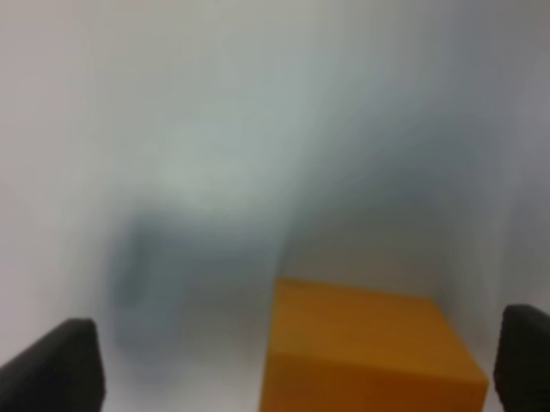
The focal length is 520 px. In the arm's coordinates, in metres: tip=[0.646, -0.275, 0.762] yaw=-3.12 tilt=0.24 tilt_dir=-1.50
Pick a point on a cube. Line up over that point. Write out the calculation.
Cube: at (369, 352)
Going straight down, the gripper lands at: (293, 342)
Gap right in the image ≈ 0.016 m
Gap up in the image ≈ 0.003 m
Image right, in the arm's axes = (cos(yaw), sin(yaw)) = (cos(-3.12), sin(-3.12)) = (-1.000, -0.022)
Image up, in the arm's axes = (-sin(yaw), cos(yaw)) = (0.022, -1.000)
Move = gap right * image right + gap up * image up = 0.016 * (-1.000, -0.022) + 0.003 * (0.022, -1.000) = (-0.016, -0.003) m
Goal = tip + move = (0.646, -0.275) + (-0.016, -0.003) = (0.630, -0.278) m
Length of the move = sqrt((-0.016)^2 + (-0.003)^2) = 0.016 m
Lined up to begin with (within 0.02 m)? 0.016 < 0.02, so yes
